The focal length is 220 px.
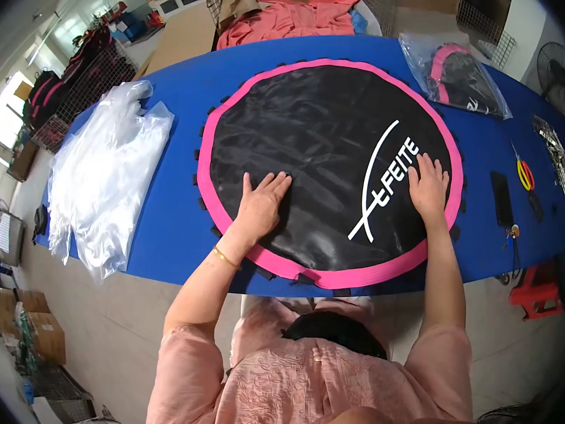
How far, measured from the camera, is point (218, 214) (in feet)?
1.613

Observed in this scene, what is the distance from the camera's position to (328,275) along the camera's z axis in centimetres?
41.7

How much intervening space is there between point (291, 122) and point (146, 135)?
489mm

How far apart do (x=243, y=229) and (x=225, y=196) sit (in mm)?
156

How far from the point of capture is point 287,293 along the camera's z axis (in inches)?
16.59

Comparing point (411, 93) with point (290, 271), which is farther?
point (411, 93)

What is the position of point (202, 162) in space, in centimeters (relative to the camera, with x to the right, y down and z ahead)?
(-21.8, -13.6, 55.7)

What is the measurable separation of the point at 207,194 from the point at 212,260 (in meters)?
0.203

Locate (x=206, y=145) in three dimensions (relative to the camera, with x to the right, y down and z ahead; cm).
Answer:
(-22.0, -19.1, 58.1)

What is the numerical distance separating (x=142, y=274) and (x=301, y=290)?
17.19 inches

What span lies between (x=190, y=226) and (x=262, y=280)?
0.228 meters

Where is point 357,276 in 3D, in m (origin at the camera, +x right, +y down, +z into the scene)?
(0.150, 0.129, 0.403)

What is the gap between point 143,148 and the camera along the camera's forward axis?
22.87 inches

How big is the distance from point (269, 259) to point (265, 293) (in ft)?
0.243

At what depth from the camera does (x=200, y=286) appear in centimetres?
34.2

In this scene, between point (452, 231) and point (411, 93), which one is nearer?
point (452, 231)

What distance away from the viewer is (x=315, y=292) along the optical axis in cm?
41.0

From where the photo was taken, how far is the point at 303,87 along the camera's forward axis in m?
0.612

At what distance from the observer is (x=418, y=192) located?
1.331 feet

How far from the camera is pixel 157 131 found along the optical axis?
1.995ft
